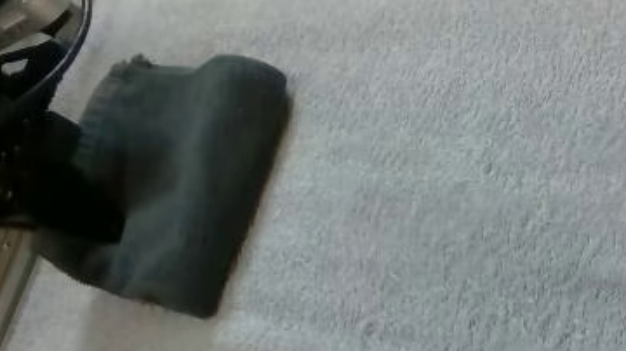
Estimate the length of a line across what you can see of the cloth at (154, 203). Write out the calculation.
True size ≈ 14.0 cm
Endpoints: (122, 294), (207, 61)
Size in the image = sqrt((207 - 122)^2 + (294 - 61)^2) = 248 px
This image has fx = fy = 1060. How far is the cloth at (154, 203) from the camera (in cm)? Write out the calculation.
Depth = focal length * true size / size in the image = 1060 * 14.0 / 248 = 59.8 cm
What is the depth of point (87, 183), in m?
0.606
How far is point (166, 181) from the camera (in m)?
0.592
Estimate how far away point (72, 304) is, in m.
0.659
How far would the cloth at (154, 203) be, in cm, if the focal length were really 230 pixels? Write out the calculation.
Depth = focal length * true size / size in the image = 230 * 14.0 / 248 = 13.0 cm
